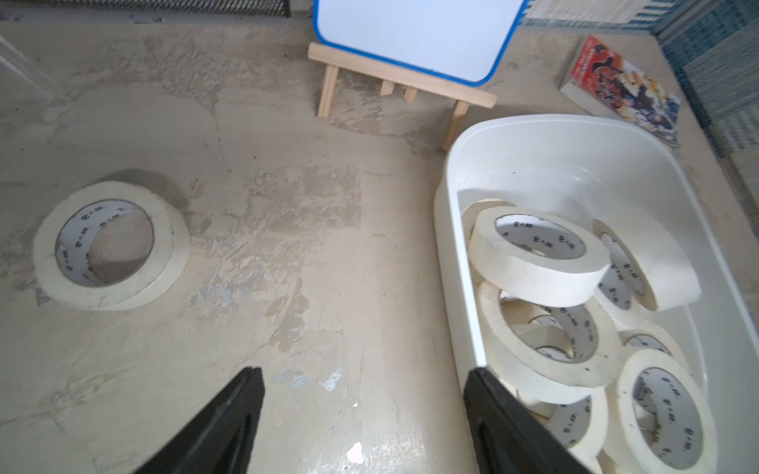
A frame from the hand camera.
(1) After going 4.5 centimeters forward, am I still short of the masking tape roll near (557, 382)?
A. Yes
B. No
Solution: A
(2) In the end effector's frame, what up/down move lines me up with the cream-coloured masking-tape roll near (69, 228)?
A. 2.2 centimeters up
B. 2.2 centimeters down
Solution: B
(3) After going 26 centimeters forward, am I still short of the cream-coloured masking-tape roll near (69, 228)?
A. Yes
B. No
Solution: B
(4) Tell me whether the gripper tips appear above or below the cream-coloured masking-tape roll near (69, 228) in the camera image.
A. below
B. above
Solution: A
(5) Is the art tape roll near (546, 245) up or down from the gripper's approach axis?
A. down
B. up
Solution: A
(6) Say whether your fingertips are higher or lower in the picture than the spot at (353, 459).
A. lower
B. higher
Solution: B
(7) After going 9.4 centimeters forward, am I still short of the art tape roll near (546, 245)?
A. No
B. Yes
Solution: B
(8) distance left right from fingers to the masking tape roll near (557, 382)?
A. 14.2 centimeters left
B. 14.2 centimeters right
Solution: B
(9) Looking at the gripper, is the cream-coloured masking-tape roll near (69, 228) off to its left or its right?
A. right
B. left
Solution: B
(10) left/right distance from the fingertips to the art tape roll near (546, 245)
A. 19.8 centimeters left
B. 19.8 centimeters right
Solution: B
